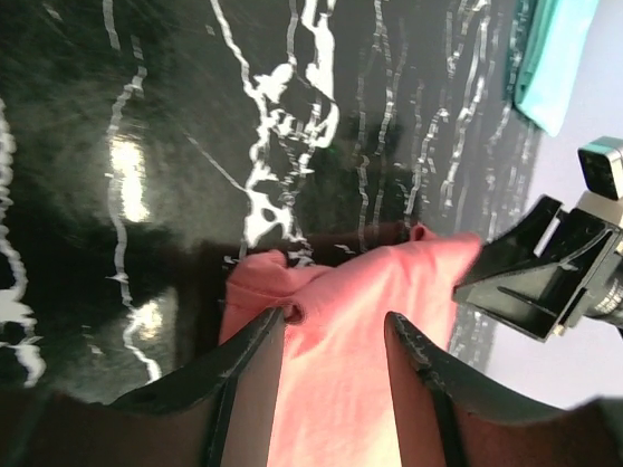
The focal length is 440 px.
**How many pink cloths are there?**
One.

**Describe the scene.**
A pink cloth lies bunched up on a shiny black surface with white marble-like veins, with dark gripper fingers close to it at the bottom. Another black gripper reaches in from the right and meets the cloth's far end. A mint-green item sits near the top right, beside a plain pale area.

**How far are the fingers' ends from the pink cloth near (337,360)?**
The pink cloth near (337,360) is located 0.054 m from the end effector's fingertips.

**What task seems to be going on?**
Folding or handling a cloth.

